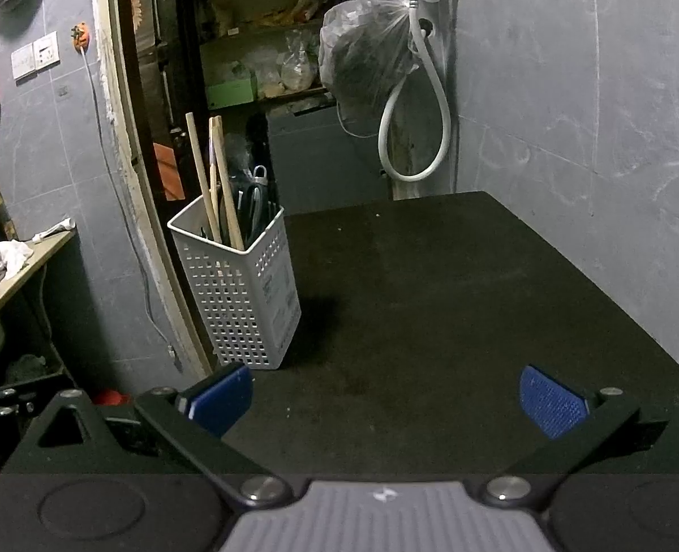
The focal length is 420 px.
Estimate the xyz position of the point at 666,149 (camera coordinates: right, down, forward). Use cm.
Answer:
(31.3, -12.3, 30.1)

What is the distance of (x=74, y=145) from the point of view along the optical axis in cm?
94.1

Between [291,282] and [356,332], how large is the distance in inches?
3.69

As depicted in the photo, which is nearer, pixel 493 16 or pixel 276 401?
pixel 276 401

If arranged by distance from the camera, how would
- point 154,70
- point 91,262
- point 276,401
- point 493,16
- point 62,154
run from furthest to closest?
point 154,70
point 91,262
point 62,154
point 493,16
point 276,401

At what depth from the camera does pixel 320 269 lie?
0.626 metres

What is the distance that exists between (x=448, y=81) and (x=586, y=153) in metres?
0.565

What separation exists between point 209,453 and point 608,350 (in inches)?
16.98

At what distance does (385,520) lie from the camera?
1.91 inches

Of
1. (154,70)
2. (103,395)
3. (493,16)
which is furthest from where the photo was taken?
(154,70)

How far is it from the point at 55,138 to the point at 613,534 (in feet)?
4.197

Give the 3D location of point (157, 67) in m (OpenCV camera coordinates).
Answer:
(-0.827, -0.900, 1.558)

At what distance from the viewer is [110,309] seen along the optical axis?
46.18 inches

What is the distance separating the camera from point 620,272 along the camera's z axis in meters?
0.419

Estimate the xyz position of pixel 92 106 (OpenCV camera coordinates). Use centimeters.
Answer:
(-66.5, -43.5, 90.3)

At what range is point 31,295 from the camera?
97.9 centimetres

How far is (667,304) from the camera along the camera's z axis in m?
0.338

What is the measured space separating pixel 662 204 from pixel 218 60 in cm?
222.4

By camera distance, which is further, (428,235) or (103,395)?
(103,395)

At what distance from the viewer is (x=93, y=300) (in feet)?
3.781

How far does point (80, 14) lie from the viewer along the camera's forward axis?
2.560ft

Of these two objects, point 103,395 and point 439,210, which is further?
point 103,395

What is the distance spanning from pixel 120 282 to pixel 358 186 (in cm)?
84.6
